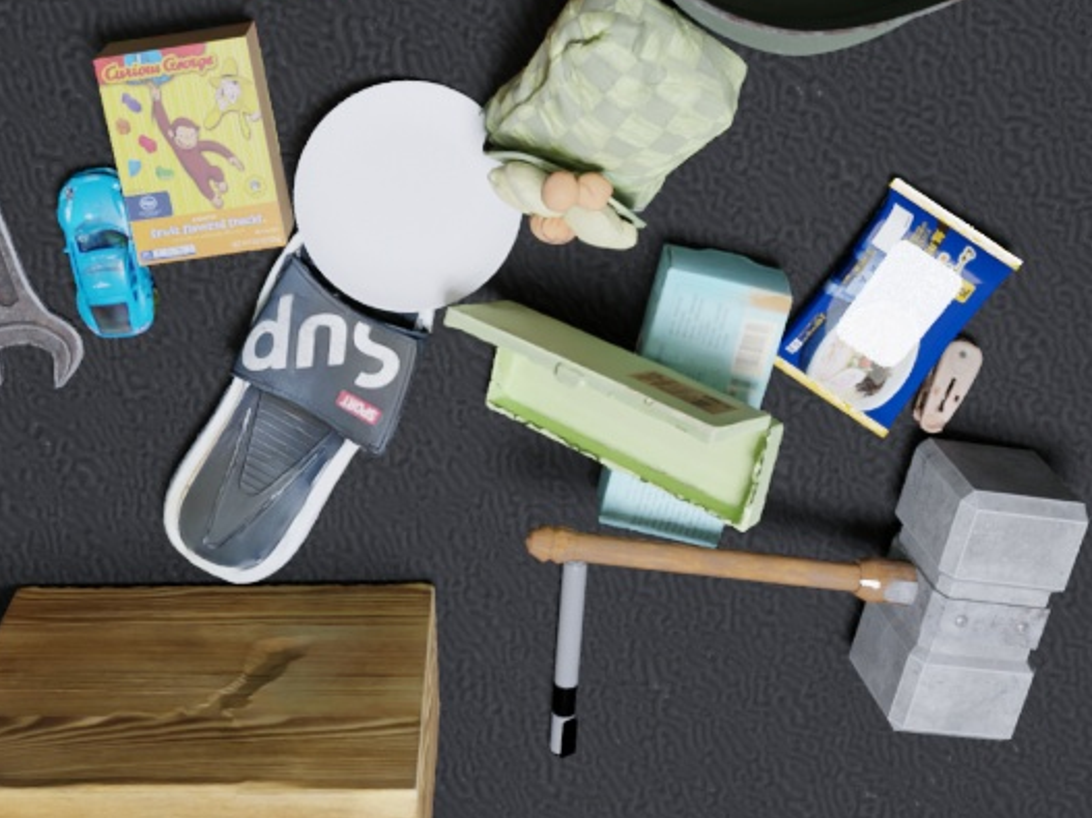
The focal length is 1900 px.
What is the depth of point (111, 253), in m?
1.127
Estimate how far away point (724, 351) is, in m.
1.113
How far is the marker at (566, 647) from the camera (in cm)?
121.9
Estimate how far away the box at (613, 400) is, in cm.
108.4
